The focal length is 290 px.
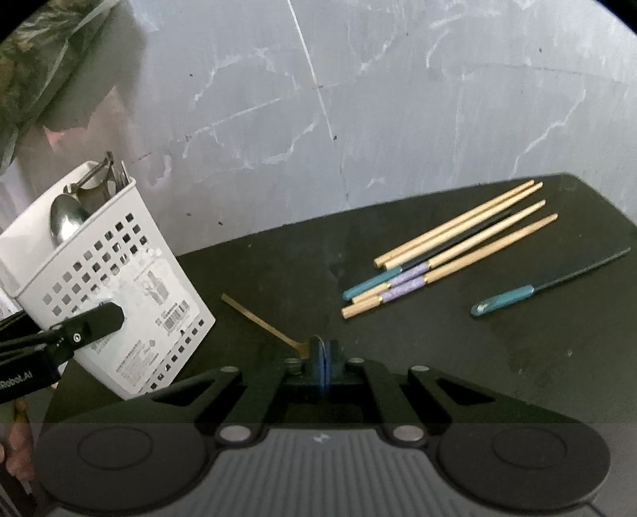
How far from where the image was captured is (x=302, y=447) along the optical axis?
1.99 inches

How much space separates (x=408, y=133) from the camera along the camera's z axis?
285 mm

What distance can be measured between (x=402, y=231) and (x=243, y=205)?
18.3 cm

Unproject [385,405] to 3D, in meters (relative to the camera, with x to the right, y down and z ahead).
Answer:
(0.015, 0.033, 0.066)

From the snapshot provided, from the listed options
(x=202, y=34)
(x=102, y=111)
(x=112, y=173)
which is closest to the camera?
(x=112, y=173)

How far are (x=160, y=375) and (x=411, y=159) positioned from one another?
0.32m

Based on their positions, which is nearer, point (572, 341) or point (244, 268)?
point (572, 341)

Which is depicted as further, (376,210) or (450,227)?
(376,210)

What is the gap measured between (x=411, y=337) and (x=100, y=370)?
0.21 m

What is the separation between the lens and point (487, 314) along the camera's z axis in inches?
7.17

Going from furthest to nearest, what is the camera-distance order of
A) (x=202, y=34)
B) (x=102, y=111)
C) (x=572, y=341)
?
(x=102, y=111) > (x=202, y=34) > (x=572, y=341)

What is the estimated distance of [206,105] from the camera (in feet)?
0.85

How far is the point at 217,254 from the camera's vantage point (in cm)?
34.8

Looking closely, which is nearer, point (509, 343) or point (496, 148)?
point (509, 343)

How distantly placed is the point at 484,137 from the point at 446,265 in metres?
0.18

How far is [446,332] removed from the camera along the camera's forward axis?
0.598ft

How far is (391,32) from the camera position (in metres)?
0.21

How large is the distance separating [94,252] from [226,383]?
0.464 ft

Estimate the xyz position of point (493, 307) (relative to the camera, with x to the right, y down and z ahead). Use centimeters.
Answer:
(11.8, 2.7, 18.1)

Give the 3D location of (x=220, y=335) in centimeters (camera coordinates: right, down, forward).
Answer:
(-8.8, 5.8, 24.0)

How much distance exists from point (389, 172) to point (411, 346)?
0.21 m

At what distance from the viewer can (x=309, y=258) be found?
0.29 meters

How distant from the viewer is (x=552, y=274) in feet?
0.61
